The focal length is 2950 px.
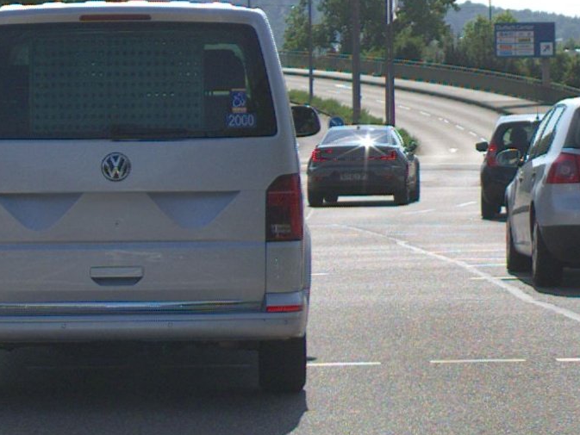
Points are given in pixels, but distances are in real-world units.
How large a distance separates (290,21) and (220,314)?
141 cm

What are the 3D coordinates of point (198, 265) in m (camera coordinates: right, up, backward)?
(-0.42, -0.22, -13.50)

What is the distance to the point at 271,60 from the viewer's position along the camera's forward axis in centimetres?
1362

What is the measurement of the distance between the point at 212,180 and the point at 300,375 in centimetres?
115

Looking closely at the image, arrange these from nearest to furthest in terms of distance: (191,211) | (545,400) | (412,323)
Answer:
(191,211), (545,400), (412,323)

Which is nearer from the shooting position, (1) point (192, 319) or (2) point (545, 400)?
(1) point (192, 319)

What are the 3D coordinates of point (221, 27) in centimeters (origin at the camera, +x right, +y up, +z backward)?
(-32, 87, -1359)

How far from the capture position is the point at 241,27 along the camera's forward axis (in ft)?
44.8

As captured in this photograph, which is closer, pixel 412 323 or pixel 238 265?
pixel 238 265

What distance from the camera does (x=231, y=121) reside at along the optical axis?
44.5 feet

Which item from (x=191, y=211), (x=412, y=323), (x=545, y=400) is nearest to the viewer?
(x=191, y=211)

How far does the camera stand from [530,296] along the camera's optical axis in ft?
71.6

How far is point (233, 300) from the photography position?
44.4 ft

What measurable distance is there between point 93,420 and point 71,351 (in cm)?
48

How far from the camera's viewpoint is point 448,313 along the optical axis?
65.6 feet

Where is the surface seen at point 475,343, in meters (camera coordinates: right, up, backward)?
(1.10, -0.74, -17.55)

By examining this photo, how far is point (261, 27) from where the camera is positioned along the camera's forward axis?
13.7m

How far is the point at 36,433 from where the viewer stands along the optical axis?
1327 cm

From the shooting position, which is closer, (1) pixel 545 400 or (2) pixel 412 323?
(1) pixel 545 400

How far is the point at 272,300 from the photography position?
13557 mm

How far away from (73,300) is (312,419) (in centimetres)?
125

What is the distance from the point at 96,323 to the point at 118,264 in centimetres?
29

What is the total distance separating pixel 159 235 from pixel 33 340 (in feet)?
2.45
